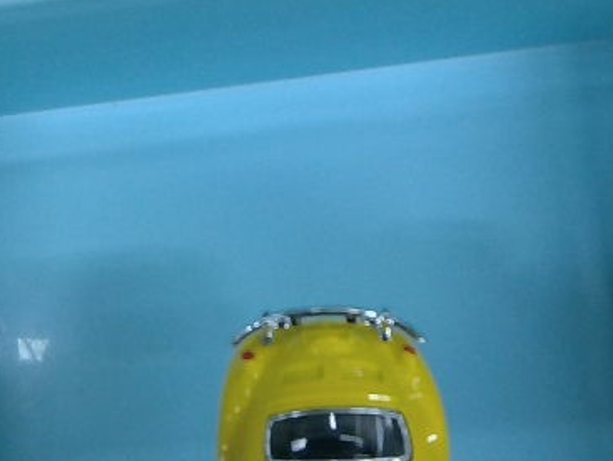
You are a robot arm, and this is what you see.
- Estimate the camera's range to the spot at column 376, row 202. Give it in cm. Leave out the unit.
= 26.7
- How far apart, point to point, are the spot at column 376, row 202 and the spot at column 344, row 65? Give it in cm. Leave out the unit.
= 4.8
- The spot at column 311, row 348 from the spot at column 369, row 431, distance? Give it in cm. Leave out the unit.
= 2.1
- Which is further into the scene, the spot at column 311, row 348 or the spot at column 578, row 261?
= spot at column 578, row 261
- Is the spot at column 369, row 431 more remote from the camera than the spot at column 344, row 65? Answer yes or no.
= no
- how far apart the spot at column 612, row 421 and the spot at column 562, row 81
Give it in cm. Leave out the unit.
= 11.5
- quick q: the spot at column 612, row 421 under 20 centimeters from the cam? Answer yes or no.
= no
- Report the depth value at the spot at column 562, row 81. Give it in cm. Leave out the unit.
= 26.5
